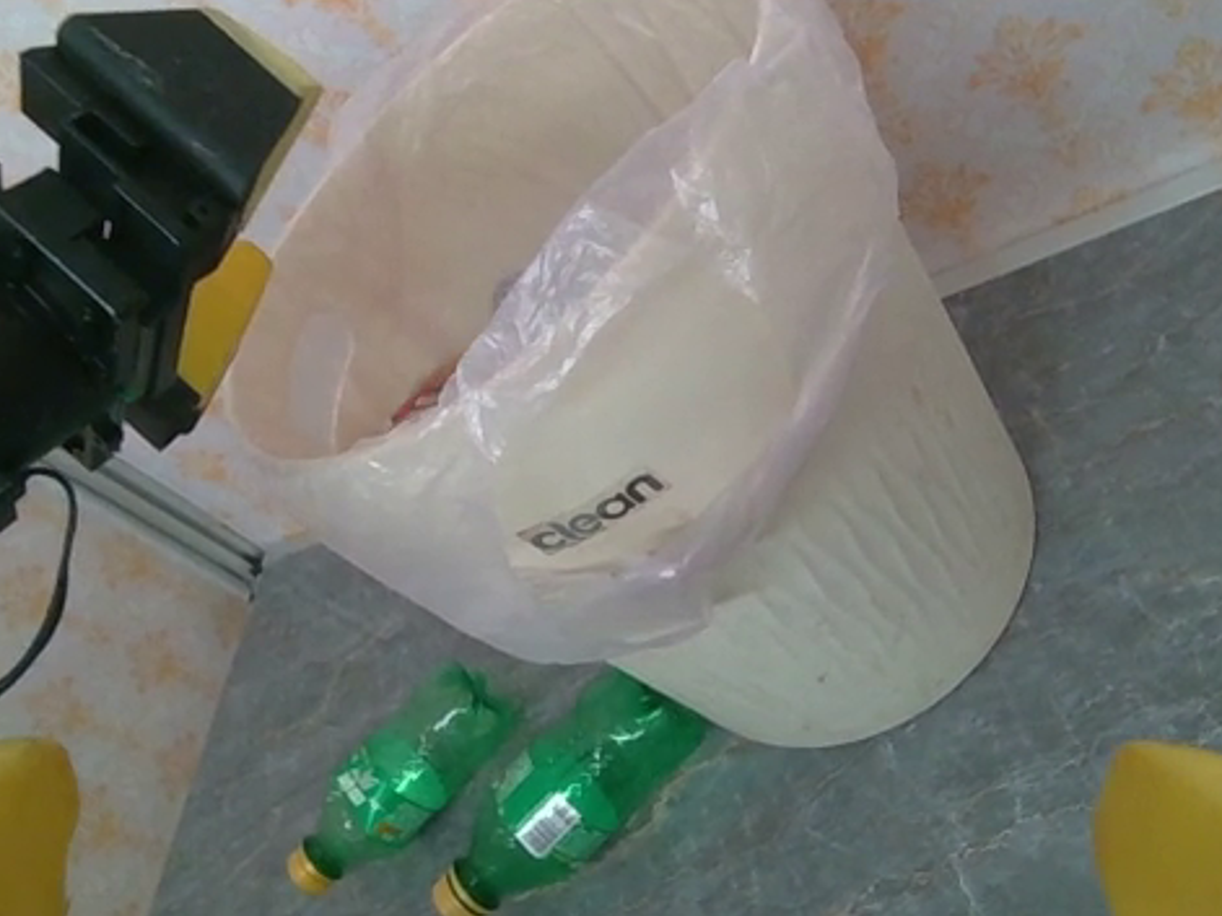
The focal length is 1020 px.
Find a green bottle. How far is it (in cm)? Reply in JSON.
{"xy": [579, 782], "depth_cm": 50.3}
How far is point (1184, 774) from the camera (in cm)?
8.2
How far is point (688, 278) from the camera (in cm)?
25.8
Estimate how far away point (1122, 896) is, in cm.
9.1
